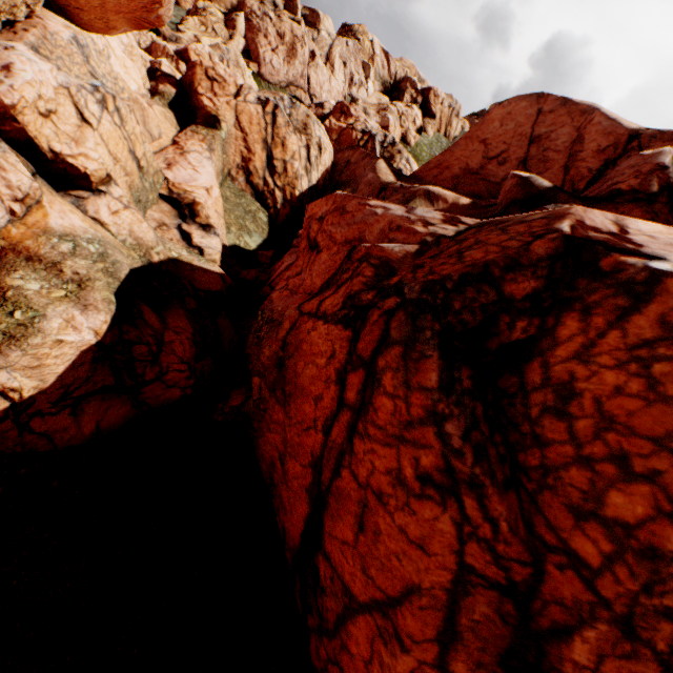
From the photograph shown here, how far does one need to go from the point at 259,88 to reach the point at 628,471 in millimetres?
40062

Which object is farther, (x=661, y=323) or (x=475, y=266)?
(x=475, y=266)

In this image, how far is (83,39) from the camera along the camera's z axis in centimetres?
1251

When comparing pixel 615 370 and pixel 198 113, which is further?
pixel 198 113

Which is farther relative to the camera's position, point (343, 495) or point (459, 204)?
point (459, 204)

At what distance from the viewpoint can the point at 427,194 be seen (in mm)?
20328

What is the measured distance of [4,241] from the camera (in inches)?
392

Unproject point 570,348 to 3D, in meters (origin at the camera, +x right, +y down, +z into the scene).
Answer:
(4.28, 0.22, 6.15)

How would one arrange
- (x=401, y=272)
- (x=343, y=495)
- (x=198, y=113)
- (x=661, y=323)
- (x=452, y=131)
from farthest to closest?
1. (x=452, y=131)
2. (x=198, y=113)
3. (x=401, y=272)
4. (x=343, y=495)
5. (x=661, y=323)

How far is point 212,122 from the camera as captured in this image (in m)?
23.1

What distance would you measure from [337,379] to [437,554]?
14.0 ft

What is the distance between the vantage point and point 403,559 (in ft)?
21.5

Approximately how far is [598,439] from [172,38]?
3948 cm

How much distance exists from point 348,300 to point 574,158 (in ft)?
80.9

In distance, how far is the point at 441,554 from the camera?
6070 mm

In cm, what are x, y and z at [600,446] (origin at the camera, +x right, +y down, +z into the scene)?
(420, 175, 535)

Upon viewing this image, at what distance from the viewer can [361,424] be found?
25.3 ft

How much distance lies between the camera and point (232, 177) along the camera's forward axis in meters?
24.0

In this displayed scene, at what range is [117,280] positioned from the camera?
464 inches

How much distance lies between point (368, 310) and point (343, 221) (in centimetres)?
487

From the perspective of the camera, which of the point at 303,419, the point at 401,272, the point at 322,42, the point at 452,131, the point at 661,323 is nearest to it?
the point at 661,323

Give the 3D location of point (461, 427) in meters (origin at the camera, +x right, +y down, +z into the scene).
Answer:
(2.38, 1.74, 6.43)

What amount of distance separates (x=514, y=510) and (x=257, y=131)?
88.8 feet
